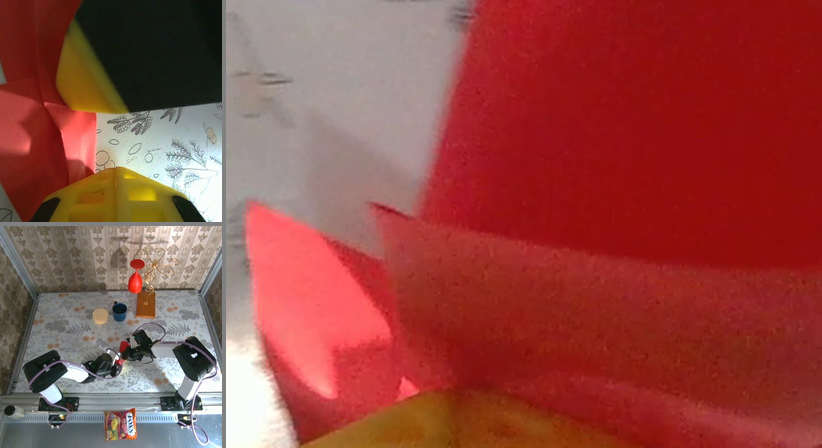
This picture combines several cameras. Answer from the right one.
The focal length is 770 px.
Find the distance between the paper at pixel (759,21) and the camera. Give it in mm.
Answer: 61
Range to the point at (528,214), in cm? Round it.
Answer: 8
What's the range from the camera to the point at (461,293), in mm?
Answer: 87
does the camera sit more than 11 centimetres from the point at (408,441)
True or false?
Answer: False
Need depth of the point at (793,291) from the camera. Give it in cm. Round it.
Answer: 6
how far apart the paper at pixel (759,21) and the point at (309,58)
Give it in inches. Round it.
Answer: 3
